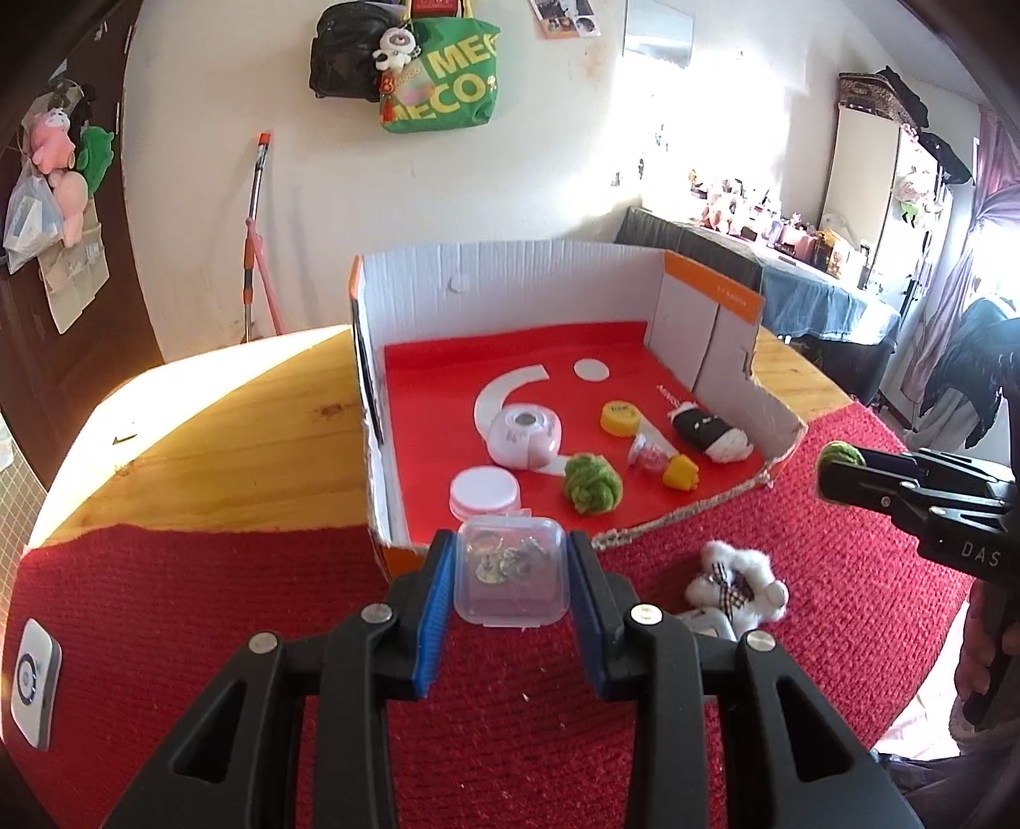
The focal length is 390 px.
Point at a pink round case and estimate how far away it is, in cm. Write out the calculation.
Position in the image: (525, 437)
Edges: (484, 435), (561, 438)
Span in the image = √((561 − 484)² + (438 − 435)²) = 77 px
True span ≈ 4.8 cm
Distance from the camera = focal length × true span ÷ span in the image = 390 × 4.8 ÷ 77 = 24.3 cm
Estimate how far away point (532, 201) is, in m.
1.131
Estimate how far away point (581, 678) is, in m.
0.153
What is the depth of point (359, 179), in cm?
94.0
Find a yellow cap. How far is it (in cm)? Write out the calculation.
Position in the image: (620, 418)
Edges: (600, 412), (639, 424)
Span in the image = √((639 − 600)² + (424 − 412)²) = 41 px
True span ≈ 3.0 cm
Distance from the camera = focal length × true span ÷ span in the image = 390 × 3.0 ÷ 41 = 28.5 cm
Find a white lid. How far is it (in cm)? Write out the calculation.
Position in the image: (484, 496)
Edges: (449, 497), (519, 487)
Span in the image = √((519 − 449)² + (497 − 487)²) = 71 px
True span ≈ 3.9 cm
Distance from the camera = focal length × true span ÷ span in the image = 390 × 3.9 ÷ 71 = 21.4 cm
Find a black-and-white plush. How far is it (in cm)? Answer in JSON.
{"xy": [711, 435], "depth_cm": 24.6}
